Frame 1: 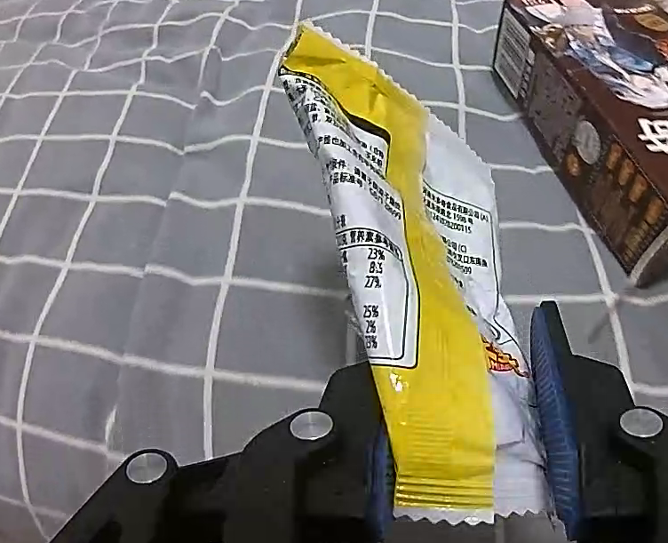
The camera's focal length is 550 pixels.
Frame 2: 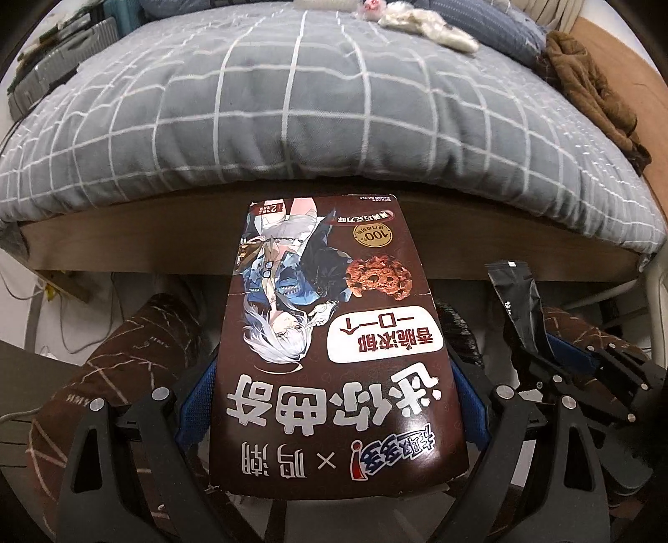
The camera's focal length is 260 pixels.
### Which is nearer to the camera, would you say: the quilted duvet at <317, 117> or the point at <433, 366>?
The point at <433, 366>

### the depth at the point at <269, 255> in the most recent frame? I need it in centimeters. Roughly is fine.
12 centimeters

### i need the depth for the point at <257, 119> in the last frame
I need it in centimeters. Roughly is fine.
13 centimeters

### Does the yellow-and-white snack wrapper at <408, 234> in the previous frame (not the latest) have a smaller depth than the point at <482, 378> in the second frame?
Nope

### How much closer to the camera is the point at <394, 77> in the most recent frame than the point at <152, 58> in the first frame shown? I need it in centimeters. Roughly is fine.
17 centimeters

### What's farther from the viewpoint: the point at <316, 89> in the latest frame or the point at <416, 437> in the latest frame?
The point at <316, 89> in the latest frame

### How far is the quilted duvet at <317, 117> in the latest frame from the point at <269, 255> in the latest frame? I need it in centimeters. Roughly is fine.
9 centimeters

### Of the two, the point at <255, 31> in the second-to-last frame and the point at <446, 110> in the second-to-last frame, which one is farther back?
The point at <255, 31> in the second-to-last frame

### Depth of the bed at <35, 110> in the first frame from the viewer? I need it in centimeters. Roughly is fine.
28 centimeters

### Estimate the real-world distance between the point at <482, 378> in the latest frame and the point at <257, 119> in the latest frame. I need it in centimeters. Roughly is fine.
17 centimeters

